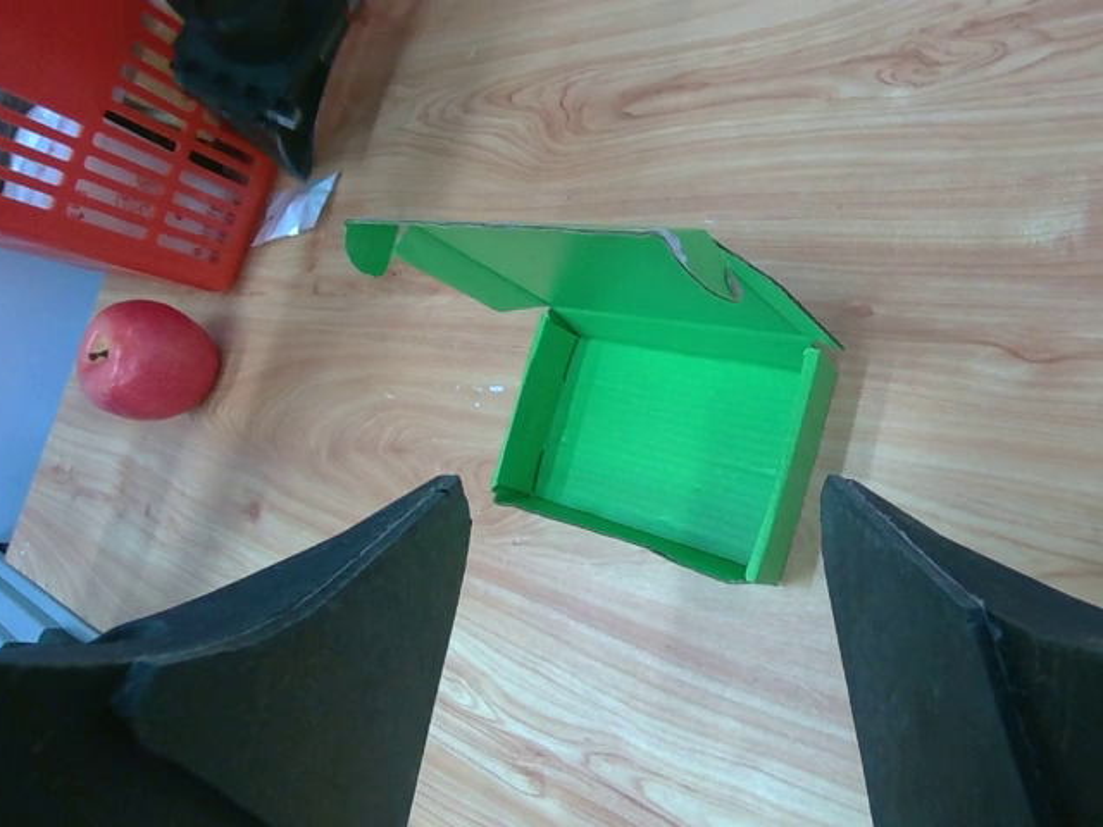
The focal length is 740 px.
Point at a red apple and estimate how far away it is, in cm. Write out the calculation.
Position in the image: (149, 352)
Edge pixels: (130, 417), (168, 305)
Apparent span = sqrt((168 - 130)**2 + (417 - 305)**2) = 118 px
Actual span ~ 7.6 cm
Distance from the camera = focal length * actual span / apparent span = 740 * 7.6 / 118 = 47.7 cm
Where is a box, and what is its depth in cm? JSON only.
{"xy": [683, 371], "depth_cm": 30.1}
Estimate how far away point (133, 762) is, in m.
0.056
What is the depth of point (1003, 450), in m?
0.232
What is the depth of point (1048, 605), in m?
0.082
